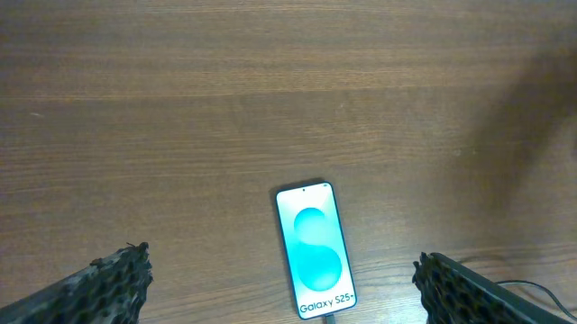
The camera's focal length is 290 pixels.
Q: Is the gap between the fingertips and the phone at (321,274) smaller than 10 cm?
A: no
